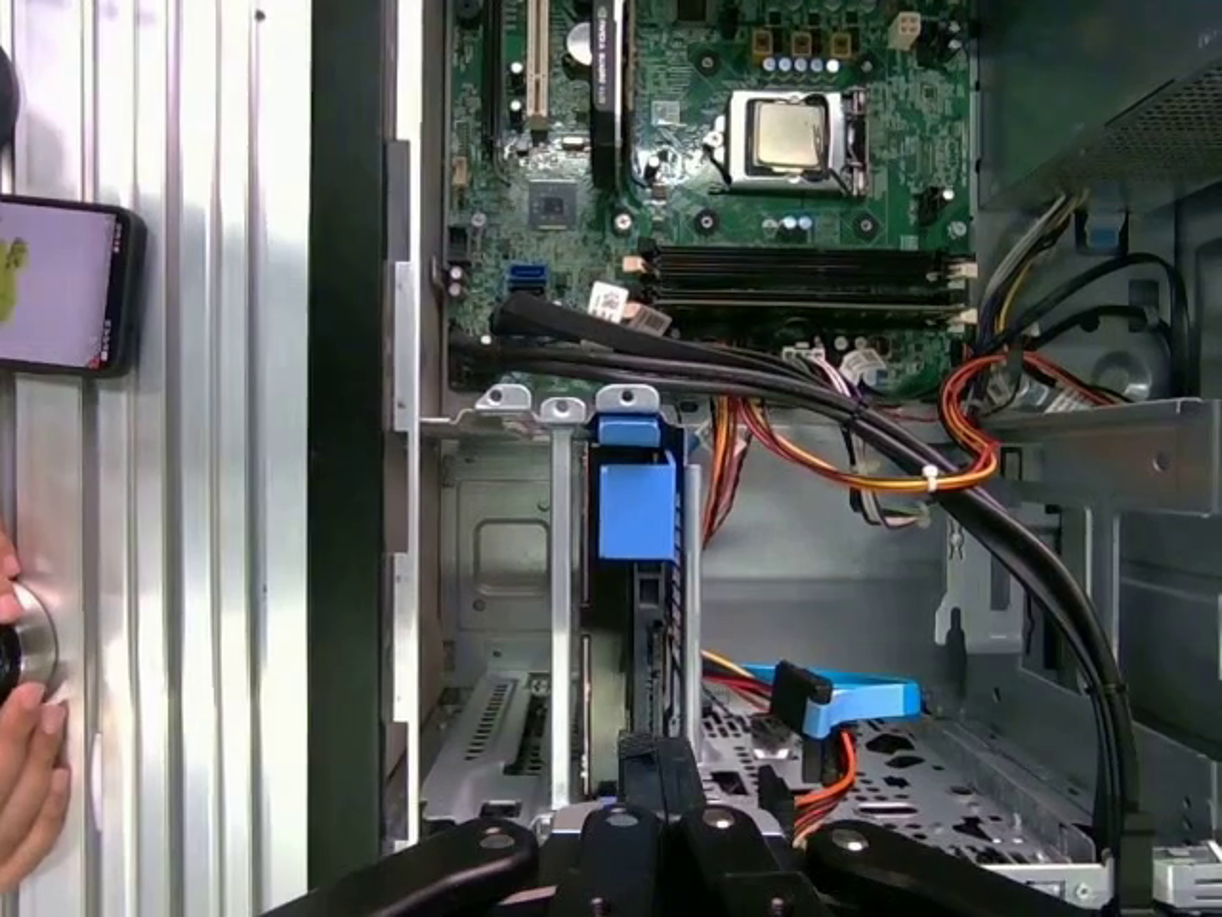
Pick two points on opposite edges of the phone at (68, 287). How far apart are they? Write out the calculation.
True size ≈ 7.8 cm
Edge pixels: (63, 373), (74, 204)
Size in the image = √((74 − 63)² + (373 − 204)²) = 169 px
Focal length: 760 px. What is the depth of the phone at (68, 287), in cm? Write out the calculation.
Depth = focal length × true size / size in the image = 760 × 7.8 / 169 = 35.1 cm
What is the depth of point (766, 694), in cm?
24.7
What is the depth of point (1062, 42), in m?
0.30
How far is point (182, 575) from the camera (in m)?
0.36
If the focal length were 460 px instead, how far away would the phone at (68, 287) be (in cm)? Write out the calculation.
Depth = focal length × true size / size in the image = 460 × 7.8 / 169 = 21.2 cm
